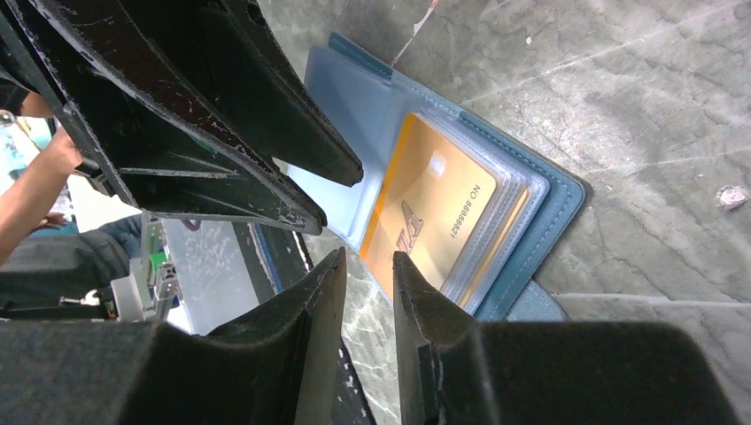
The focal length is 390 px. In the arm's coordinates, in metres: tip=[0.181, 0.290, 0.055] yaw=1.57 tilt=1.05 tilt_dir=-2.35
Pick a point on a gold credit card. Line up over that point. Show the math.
Gold credit card: pixel (439, 186)
Spot straight below the gripper: (422, 244)
Error right in the image: about 0.009 m
Error up in the image: about 0.026 m
Image right, in the arm's axes = (cos(yaw), sin(yaw)) = (cos(1.57), sin(1.57)) = (0.001, 1.000)
Image up, in the arm's axes = (-sin(yaw), cos(yaw)) = (-1.000, 0.001)
Move = error right * image right + error up * image up = 0.009 * (0.001, 1.000) + 0.026 * (-1.000, 0.001) = (-0.026, 0.009) m
Goal = tip + move = (0.181, 0.290) + (-0.026, 0.009) = (0.155, 0.299) m
Length of the move = sqrt((-0.026)^2 + 0.009^2) = 0.028 m
Lined up to begin with (within 0.02 m)? 0.028 >= 0.02, so no
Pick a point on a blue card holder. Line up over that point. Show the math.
Blue card holder: pixel (358, 99)
Spot straight below the gripper: (422, 244)
Error right in the image: about -0.049 m
Error up in the image: about 0.063 m
Image right, in the arm's axes = (cos(yaw), sin(yaw)) = (cos(1.57), sin(1.57)) = (0.001, 1.000)
Image up, in the arm's axes = (-sin(yaw), cos(yaw)) = (-1.000, 0.001)
Move = error right * image right + error up * image up = -0.049 * (0.001, 1.000) + 0.063 * (-1.000, 0.001) = (-0.063, -0.049) m
Goal = tip + move = (0.181, 0.290) + (-0.063, -0.049) = (0.118, 0.241) m
Length of the move = sqrt((-0.063)^2 + (-0.049)^2) = 0.080 m
Lined up to begin with (within 0.02 m)? 0.080 >= 0.02, so no
